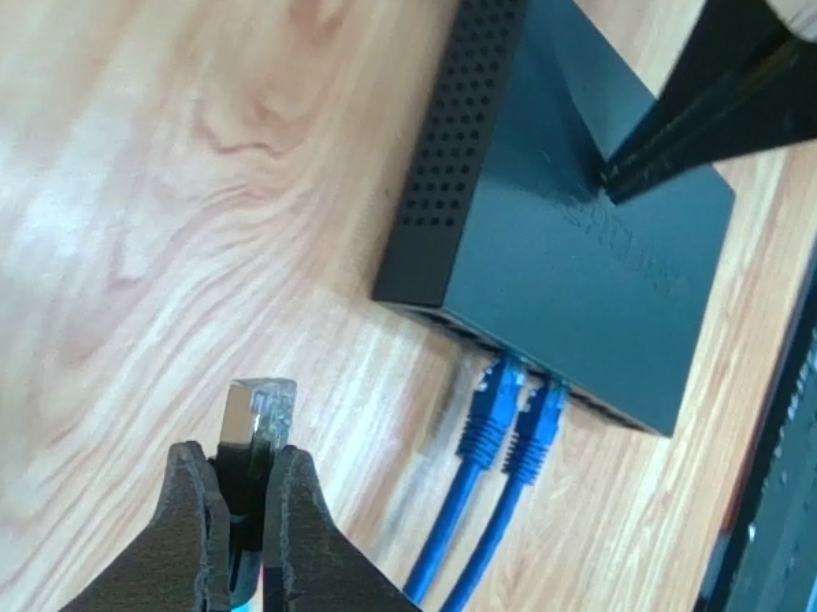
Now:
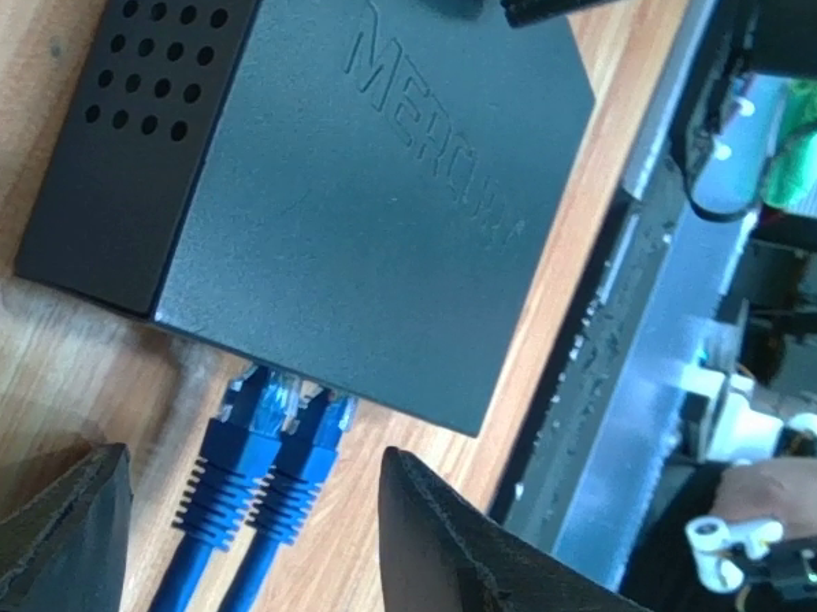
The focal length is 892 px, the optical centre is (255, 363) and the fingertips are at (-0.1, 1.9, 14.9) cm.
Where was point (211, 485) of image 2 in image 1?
[476, 426]
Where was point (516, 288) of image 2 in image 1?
[685, 326]
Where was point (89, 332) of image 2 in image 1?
[407, 335]
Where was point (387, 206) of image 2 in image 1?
[573, 259]
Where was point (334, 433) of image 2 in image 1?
[555, 411]
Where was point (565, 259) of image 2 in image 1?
[760, 327]
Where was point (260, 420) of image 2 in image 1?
[503, 388]
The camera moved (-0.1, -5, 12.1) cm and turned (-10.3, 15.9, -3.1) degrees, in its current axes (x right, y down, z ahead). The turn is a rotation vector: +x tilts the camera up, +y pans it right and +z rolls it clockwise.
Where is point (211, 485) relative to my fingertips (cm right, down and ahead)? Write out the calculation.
Match in image 1: (476, 426)
Lens distortion: small
With the camera's turn undone = (476, 426) rotated by (10.3, -15.9, 3.1) degrees = (225, 270)
Disparity in y = 270 − 485 = -215 px
Pixels from centre = 270 − 363 = -93 px
Depth = (focal length × move down − pixels from centre × move ahead) ÷ disparity = (892 × (-5) − (-93) × 12.1) ÷ (-215) = (-4460 − (-1125.3)) ÷ (-215) = -3334.7 ÷ (-215) = 15.5 cm
Right of the camera = (x − centre x) × depth ÷ focal length = (211 − 255) × 15.5 ÷ 892 = -0.8 cm
Down from the camera = (y − centre y) × depth ÷ focal length = (485 − 363) × 15.5 ÷ 892 = 2.1 cm
Offset = (right, down, depth) − fingertips = (-0.8, 2.1, 15.5) − (-0.1, 1.9, 14.9) = (-0.7, 0.2, 0.6) cm
Between the fingers? yes
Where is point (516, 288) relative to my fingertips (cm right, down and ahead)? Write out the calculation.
Match in image 1: (685, 326)
Lens distortion: small
With the camera's turn undone = (685, 326) rotated by (10.3, -15.9, 3.1) degrees = (420, 188)
Disparity in y = 188 − 288 = -100 px
Pixels from centre = 188 − 363 = -175 px
Depth = (focal length × move down − pixels from centre × move ahead) ÷ disparity = (892 × (-5) − (-175) × 12.1) ÷ (-100) = (-4460 − (-2117.5)) ÷ (-100) = -2342.5 ÷ (-100) = 23.4 cm
Right of the camera = (x − centre x) × depth ÷ focal length = (516 − 255) × 23.4 ÷ 892 = 6.8 cm
Down from the camera = (y − centre y) × depth ÷ focal length = (288 − 363) × 23.4 ÷ 892 = -2.0 cm
Offset = (right, down, depth) − fingertips = (6.8, -2.0, 23.4) − (-0.1, 1.9, 14.9) = (6.9, -3.9, 8.5) cm
Between the fingers? no
